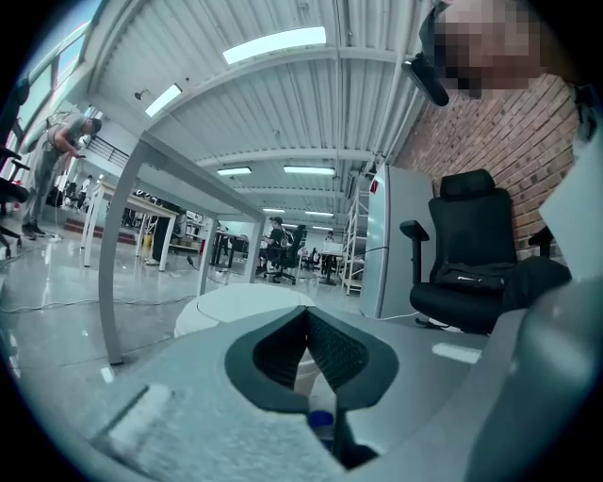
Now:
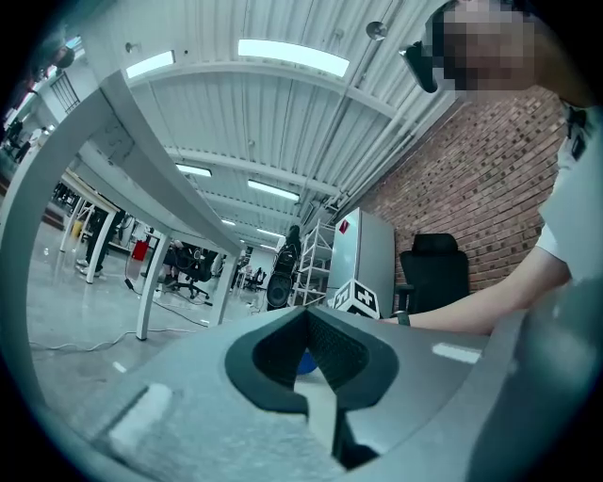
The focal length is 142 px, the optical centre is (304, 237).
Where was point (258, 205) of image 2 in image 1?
[301, 188]
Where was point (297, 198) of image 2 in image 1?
[333, 171]
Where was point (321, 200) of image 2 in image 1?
[359, 168]
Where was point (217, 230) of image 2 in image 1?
[235, 199]
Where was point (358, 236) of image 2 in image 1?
[387, 194]
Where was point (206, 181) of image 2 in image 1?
[249, 177]
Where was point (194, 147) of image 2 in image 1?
[229, 151]
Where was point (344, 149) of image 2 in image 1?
[364, 109]
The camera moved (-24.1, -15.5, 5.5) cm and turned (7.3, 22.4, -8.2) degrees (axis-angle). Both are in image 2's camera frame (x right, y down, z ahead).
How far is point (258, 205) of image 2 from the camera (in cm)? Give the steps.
In image 1: (301, 188)
Lens distortion: small
Without the rotation = (301, 188) rotated by (-7.3, -22.4, 8.2) degrees = (250, 201)
Parallax in x = 250 - 258 = -8 px, too small to triangulate
Depth ~ 435.0 cm
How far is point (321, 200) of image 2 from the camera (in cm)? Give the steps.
In image 1: (359, 168)
Lens distortion: too large to triangulate
Depth ~ 353.9 cm
